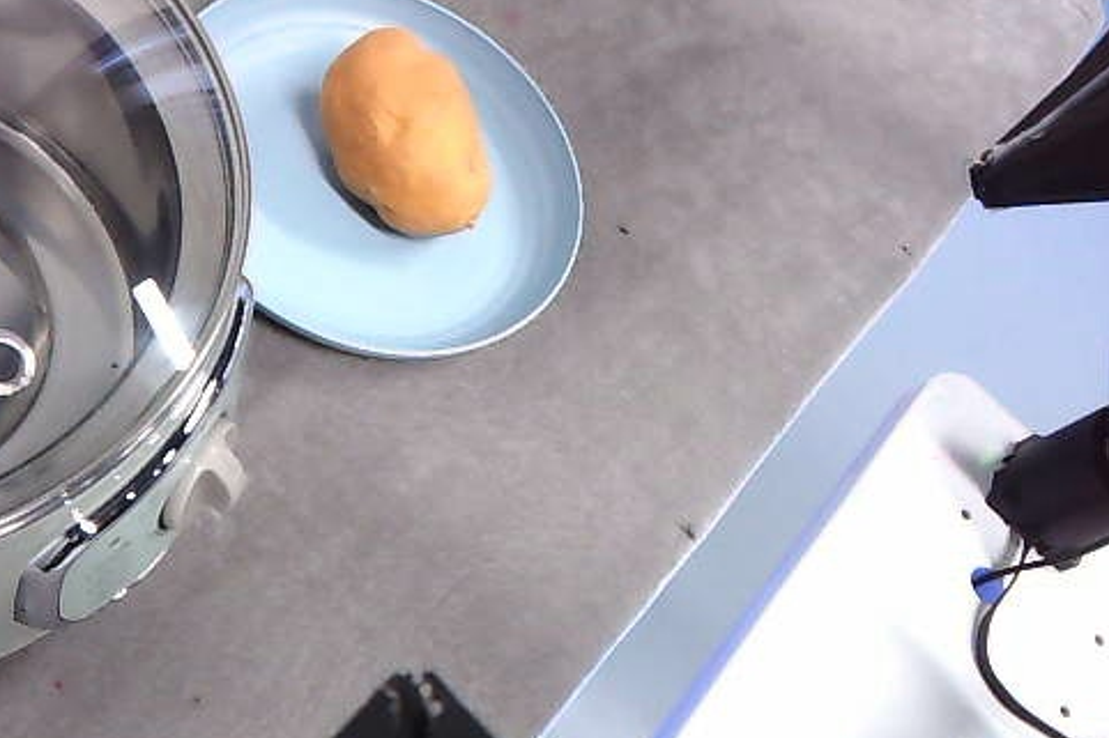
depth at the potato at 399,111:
18 inches
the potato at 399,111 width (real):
3 inches
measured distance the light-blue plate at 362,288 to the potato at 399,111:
3 inches
